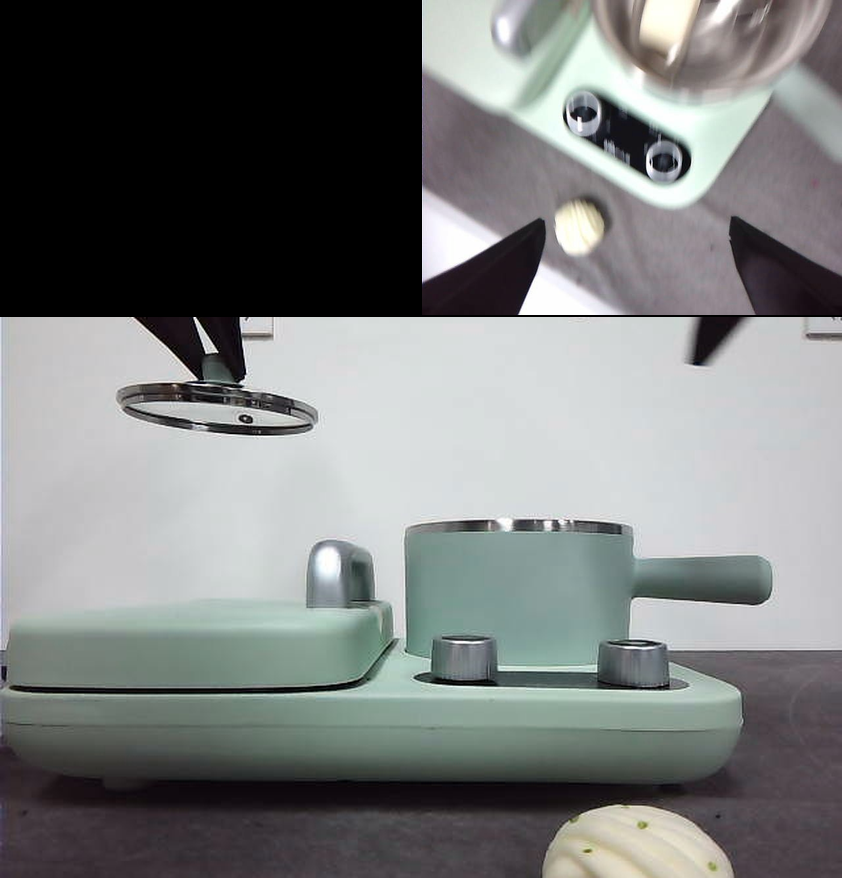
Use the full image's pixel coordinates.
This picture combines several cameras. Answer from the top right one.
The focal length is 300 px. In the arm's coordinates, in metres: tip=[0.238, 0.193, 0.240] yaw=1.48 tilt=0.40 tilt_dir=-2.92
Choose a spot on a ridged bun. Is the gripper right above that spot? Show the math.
Ridged bun: pixel (580, 226)
Where the gripper would land: (658, 189)
Gap right in the picture ≈ -0.085 m
Gap up in the picture ≈ -0.045 m
Picture right, in the arm's axes = (cos(yaw), sin(yaw)) = (cos(1.48), sin(1.48)) = (0.091, 0.996)
Picture up, in the arm's axes = (-sin(yaw), cos(yaw)) = (-0.996, 0.091)
Move = gap right · picture right + gap up · picture up = -0.085 · (0.091, 0.996) + (-0.045) · (-0.996, 0.091) = (0.037, -0.089) m
Goal = tip + move = (0.238, 0.193) + (0.037, -0.089) = (0.275, 0.104) m
Distance to move = √(0.037² + (-0.089)²) = 0.096 m
Lined up (within 0.02 m)? 0.096 ≥ 0.02, so no
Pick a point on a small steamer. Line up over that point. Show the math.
Small steamer: pixel (711, 39)
Where the gripper would land: (658, 189)
Gap right in the picture ≈ 0.042 m
Gap up in the picture ≈ 0.125 m
Picture right, in the arm's axes = (cos(yaw), sin(yaw)) = (cos(1.48), sin(1.48)) = (0.091, 0.996)
Picture up, in the arm's axes = (-sin(yaw), cos(yaw)) = (-0.996, 0.091)
Move = gap right · picture right + gap up · picture up = 0.042 · (0.091, 0.996) + 0.125 · (-0.996, 0.091) = (-0.121, 0.053) m
Goal = tip + move = (0.238, 0.193) + (-0.121, 0.053) = (0.117, 0.246) m
Distance to move = √((-0.121)² + 0.053²) = 0.132 m
Lined up before moving (within 0.02 m)? 0.132 ≥ 0.02, so no
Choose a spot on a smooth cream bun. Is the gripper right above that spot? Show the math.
Smooth cream bun: pixel (666, 20)
Where the gripper would land: (658, 189)
Gap right in the picture ≈ 0.007 m
Gap up in the picture ≈ 0.130 m
Picture right, in the arm's axes = (cos(yaw), sin(yaw)) = (cos(1.48), sin(1.48)) = (0.091, 0.996)
Picture up, in the arm's axes = (-sin(yaw), cos(yaw)) = (-0.996, 0.091)
Move = gap right · picture right + gap up · picture up = 0.007 · (0.091, 0.996) + 0.130 · (-0.996, 0.091) = (-0.129, 0.019) m
Goal = tip + move = (0.238, 0.193) + (-0.129, 0.019) = (0.109, 0.212) m
Distance to move = √((-0.129)² + 0.019²) = 0.130 m
Lined up (within 0.02 m)? 0.130 ≥ 0.02, so no
